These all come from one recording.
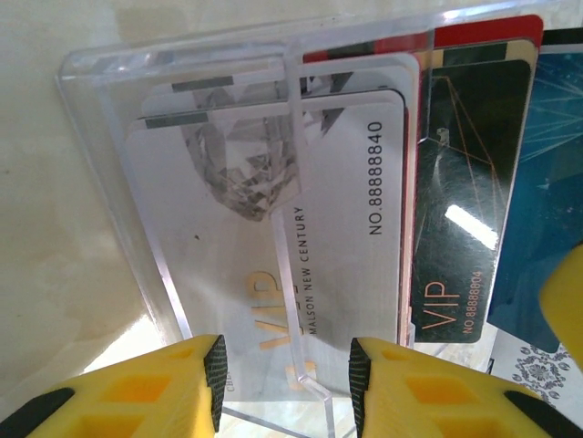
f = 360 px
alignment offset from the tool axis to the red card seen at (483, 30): right 1.6 inches, then up 3.0 inches
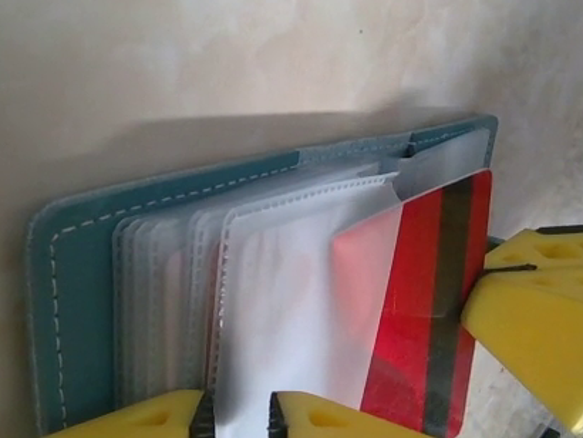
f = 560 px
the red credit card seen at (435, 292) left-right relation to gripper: right
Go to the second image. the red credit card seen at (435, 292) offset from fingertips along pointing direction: 1.8 inches
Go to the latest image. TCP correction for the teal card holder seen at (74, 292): left 1.0 inches, then up 1.0 inches
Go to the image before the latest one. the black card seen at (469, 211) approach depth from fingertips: 0.6 inches
